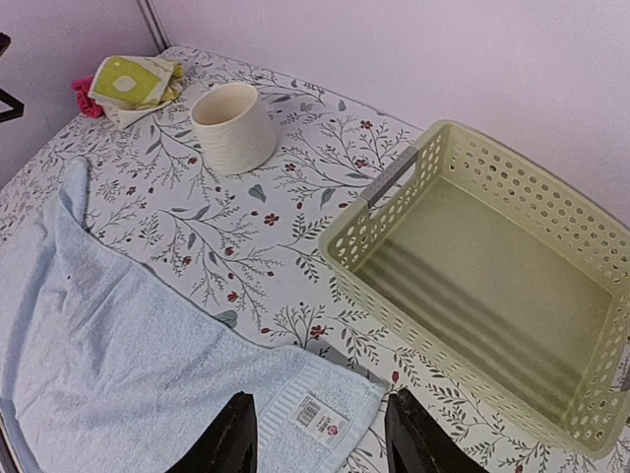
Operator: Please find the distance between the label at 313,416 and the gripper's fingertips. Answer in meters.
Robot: around 0.205 m
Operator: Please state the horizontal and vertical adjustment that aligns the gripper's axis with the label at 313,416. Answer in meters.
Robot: 0.003 m to the left, then 0.172 m down
